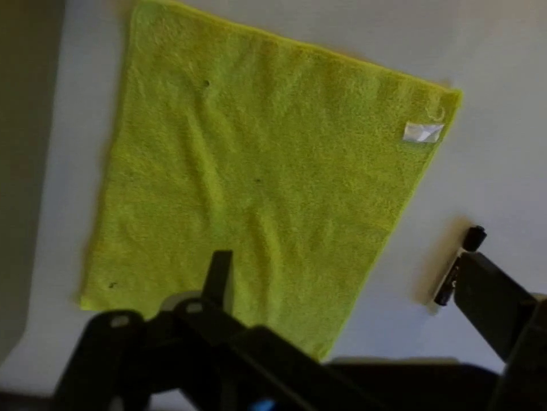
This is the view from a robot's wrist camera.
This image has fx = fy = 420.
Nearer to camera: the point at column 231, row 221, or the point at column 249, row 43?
The point at column 249, row 43.

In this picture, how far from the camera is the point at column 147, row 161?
0.431 meters.

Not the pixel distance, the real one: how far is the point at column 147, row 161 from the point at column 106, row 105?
0.066 meters.

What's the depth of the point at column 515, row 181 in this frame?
0.440 meters.

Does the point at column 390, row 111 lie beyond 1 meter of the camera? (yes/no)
No.

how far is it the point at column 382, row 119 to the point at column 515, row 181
0.160 meters.

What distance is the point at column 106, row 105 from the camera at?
0.408 meters.

